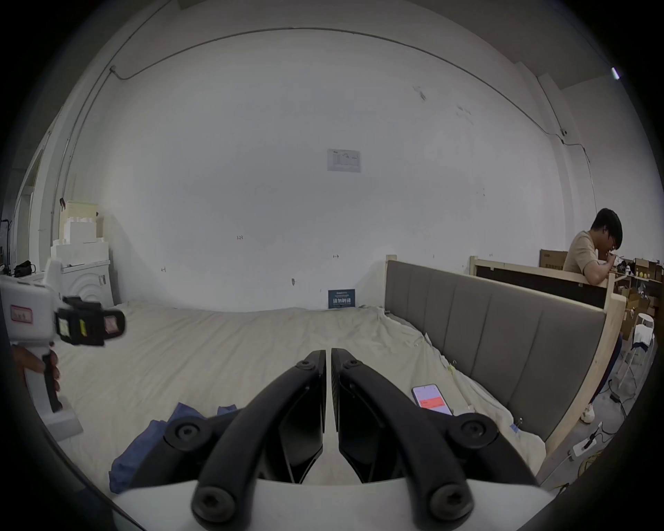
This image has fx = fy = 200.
Looking at this photo, what's the depth of the spot at <437, 111>? (Unit: m)
About 1.22 meters
Need to know the nearer one: the spot at <371, 171> or the spot at <271, 333>.
The spot at <271, 333>
Of the spot at <177, 242> and the spot at <448, 148>, which sits deeper in the scene?
The spot at <448, 148>
What's the 3D distance the spot at <448, 148> to the spot at <421, 133>? (Unit: m)
About 0.28 meters
Measure the straight-line distance from the spot at <177, 242> to the spot at <448, 151>. (Unit: m)
About 2.18 meters
How far into the scene is the spot at <448, 151>, counting from the camera? (Unit: m)
About 1.27 meters
